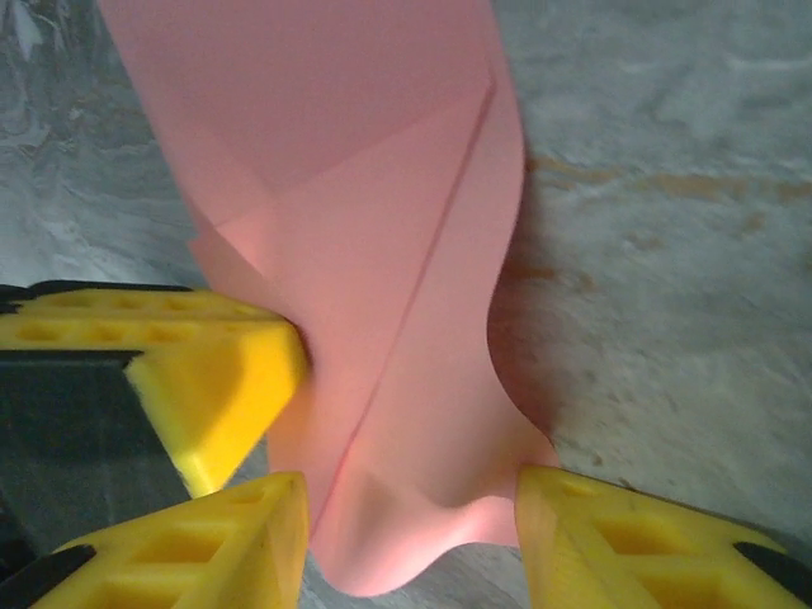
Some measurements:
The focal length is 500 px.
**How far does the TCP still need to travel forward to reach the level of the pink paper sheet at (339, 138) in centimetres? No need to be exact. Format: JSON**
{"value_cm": 3}

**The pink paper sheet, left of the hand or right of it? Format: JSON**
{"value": "left"}

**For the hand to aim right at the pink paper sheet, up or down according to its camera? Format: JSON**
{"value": "up"}

